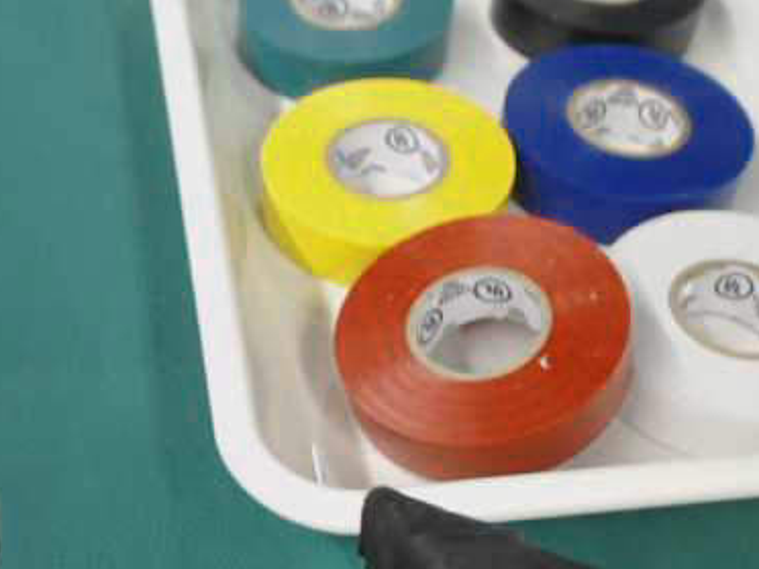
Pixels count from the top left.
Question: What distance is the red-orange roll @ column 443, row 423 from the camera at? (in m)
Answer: 0.322 meters

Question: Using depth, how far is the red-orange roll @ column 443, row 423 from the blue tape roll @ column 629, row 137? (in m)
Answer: 0.144 meters

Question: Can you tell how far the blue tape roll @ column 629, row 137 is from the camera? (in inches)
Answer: 16.0 inches

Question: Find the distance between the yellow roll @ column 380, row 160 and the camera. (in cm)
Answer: 40.9 centimeters

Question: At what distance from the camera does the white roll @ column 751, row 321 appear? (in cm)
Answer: 37.0 centimeters

